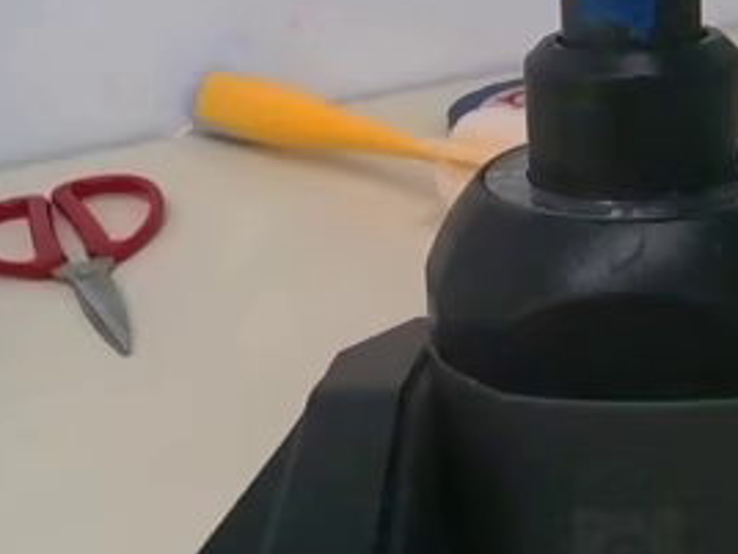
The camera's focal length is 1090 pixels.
deeper of the electric screwdriver at x=634, y=417 and the surface at x=42, y=307 = The surface at x=42, y=307.
the surface at x=353, y=210 depth value = 509 millimetres.
dist the surface at x=86, y=216 to the electric screwdriver at x=634, y=417 = 466 millimetres.
nearest to cam (the surface at x=166, y=50|the surface at x=654, y=95) = The surface at x=654, y=95.
the surface at x=320, y=39 depth estimate = 641 millimetres.
farther from camera (the surface at x=86, y=216 vs the surface at x=725, y=213) = The surface at x=86, y=216.
